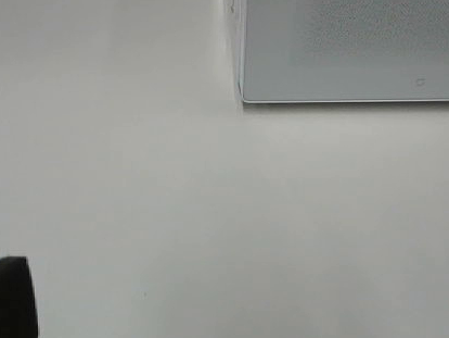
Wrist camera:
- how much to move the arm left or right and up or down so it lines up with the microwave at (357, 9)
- Right by 0.094 m, then up by 0.026 m.
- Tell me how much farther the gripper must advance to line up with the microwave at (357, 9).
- About 0.360 m.
